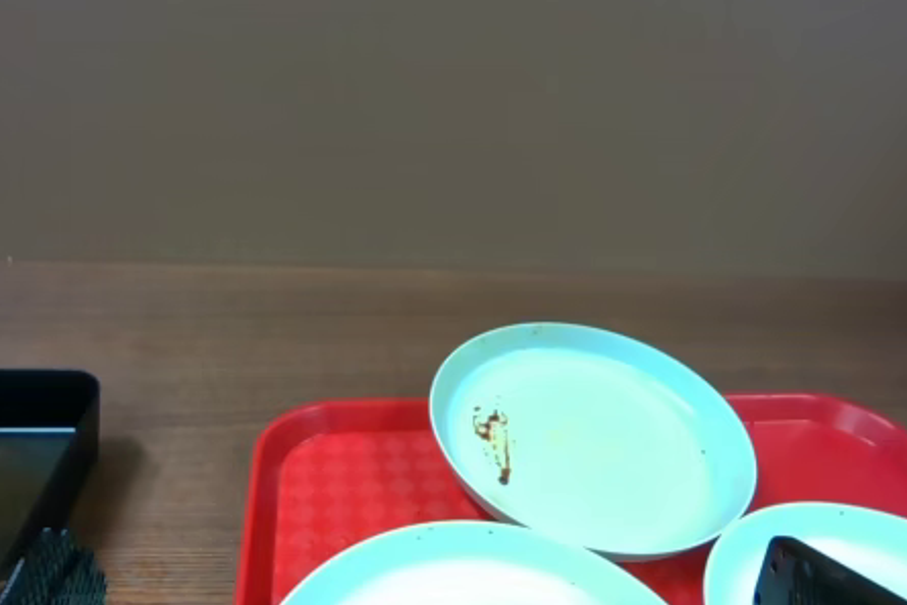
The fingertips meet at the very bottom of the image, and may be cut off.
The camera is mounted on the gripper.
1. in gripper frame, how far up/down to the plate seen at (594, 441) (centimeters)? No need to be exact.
Down: 16 centimeters
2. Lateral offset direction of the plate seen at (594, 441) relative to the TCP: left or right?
Right
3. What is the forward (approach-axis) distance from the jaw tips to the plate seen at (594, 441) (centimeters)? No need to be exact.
26 centimeters
